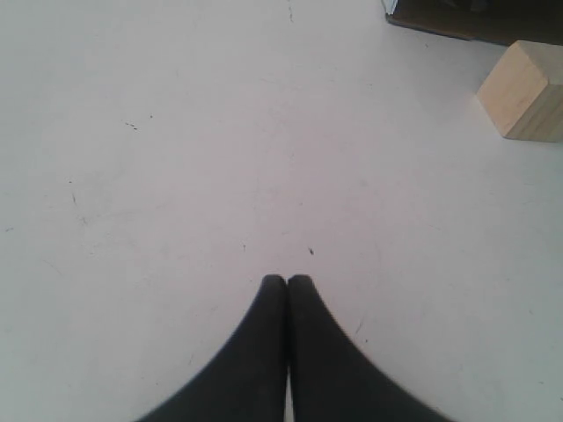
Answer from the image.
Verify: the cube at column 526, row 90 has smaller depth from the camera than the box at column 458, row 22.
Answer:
Yep
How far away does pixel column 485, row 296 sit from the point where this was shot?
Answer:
Approx. 29.8 cm
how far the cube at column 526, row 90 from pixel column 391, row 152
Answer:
Approx. 14.5 cm
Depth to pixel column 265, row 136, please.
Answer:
Approx. 35.4 cm
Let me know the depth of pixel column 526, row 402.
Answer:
Approx. 25.6 cm
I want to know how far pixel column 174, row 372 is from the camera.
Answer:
Approx. 21.2 cm
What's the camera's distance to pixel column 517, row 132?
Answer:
Approx. 41.6 cm
